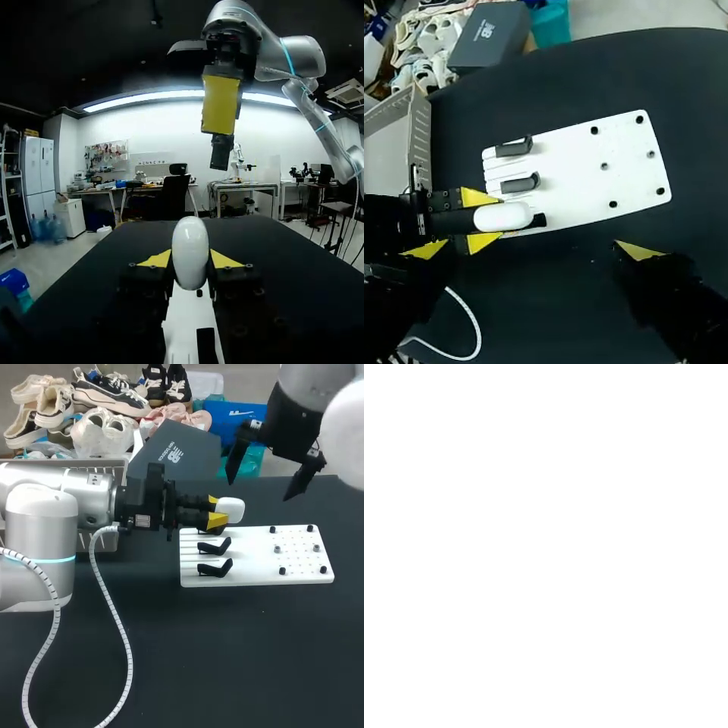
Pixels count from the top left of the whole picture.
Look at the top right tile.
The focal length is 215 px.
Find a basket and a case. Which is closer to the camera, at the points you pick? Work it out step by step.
Basket: at (391, 143), depth ≈ 47.6 cm
Case: at (505, 218), depth ≈ 16.8 cm
Depths: 16.8 < 47.6
Closer: case
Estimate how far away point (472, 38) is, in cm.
62.9
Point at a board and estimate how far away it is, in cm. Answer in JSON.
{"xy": [584, 170], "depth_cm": 33.0}
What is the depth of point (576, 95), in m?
0.366
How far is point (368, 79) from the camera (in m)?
1.143
